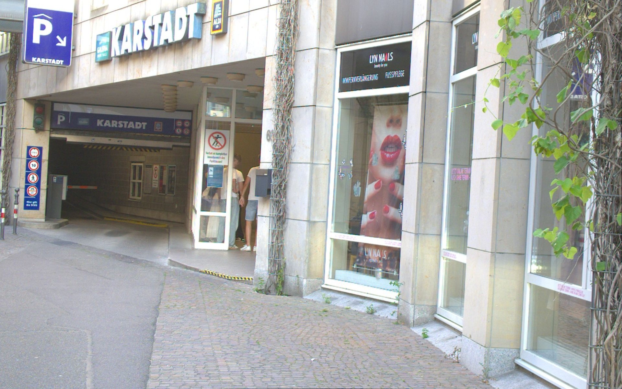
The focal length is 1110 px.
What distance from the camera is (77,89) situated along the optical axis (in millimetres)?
24577

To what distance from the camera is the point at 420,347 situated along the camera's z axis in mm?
10582

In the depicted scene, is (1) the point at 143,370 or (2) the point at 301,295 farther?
(2) the point at 301,295

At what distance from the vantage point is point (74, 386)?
26.8 feet

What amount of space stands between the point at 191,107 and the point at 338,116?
1377 centimetres

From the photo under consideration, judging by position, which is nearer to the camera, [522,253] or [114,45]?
[522,253]

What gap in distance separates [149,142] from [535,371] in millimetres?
21342

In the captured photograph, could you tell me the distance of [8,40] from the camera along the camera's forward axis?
3162cm

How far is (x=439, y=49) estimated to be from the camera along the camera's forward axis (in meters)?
11.7

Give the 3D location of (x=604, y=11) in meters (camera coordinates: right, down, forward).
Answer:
(1.51, -0.91, 5.66)

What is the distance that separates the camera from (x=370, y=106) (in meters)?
16.2

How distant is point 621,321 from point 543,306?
2.91m

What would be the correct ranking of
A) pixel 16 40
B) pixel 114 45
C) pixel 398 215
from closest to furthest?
pixel 398 215, pixel 114 45, pixel 16 40

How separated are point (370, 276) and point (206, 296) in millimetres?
2154

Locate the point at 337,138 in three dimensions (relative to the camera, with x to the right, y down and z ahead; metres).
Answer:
(0.37, -0.67, 14.53)

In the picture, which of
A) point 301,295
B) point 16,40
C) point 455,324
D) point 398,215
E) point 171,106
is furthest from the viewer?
point 16,40

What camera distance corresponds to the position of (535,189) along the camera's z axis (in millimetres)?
8748

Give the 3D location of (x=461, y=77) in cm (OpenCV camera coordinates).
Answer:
(158, -116, 1151)

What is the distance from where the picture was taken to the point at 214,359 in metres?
9.38

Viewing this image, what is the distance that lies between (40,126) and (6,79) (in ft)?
15.0

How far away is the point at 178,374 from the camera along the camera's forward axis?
8.66 m

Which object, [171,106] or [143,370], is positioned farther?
[171,106]

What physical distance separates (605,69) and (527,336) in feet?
11.1
